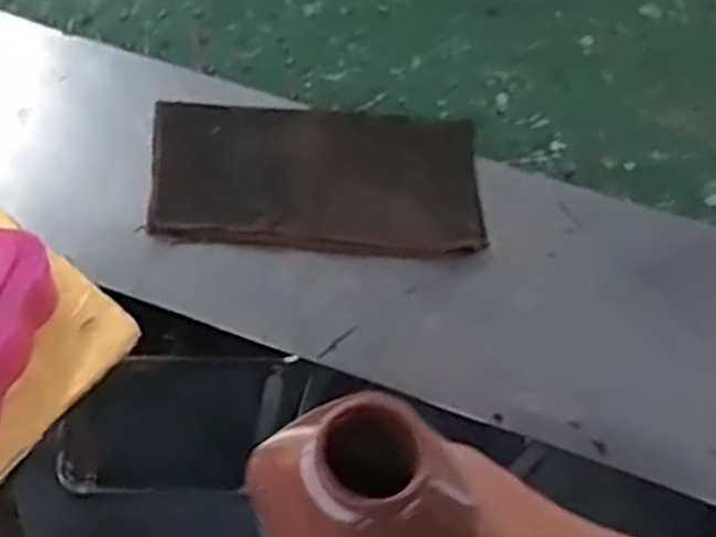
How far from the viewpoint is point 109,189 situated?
2.058 ft

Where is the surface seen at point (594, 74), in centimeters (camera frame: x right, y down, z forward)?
(18.0, -15.7, 82.0)

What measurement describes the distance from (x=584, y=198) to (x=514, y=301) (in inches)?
4.43

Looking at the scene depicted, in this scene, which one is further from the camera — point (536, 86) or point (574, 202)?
point (536, 86)

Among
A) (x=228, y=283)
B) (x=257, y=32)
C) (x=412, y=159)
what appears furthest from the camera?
(x=257, y=32)

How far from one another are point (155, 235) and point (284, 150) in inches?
4.75

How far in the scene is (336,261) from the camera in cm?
63.3

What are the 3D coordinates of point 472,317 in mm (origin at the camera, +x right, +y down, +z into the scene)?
(71, 35, 635)

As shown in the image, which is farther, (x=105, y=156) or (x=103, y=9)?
(x=103, y=9)

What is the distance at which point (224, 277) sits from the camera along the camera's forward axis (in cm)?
60.8

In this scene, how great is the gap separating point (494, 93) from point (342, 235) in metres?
0.212

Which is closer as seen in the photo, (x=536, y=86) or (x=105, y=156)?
(x=105, y=156)

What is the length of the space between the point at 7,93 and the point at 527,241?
15.94 inches

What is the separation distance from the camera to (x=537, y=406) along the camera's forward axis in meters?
0.618

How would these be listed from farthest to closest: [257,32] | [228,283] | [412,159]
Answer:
[257,32]
[412,159]
[228,283]

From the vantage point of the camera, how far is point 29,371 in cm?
31.5

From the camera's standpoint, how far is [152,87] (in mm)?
680

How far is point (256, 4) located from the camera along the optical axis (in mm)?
778

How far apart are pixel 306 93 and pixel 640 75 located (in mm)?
277

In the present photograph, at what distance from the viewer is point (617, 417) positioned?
2.069 ft

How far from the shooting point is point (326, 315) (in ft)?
2.010

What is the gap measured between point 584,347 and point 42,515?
0.928m

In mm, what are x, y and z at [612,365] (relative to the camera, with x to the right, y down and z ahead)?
(159, 67, 649)
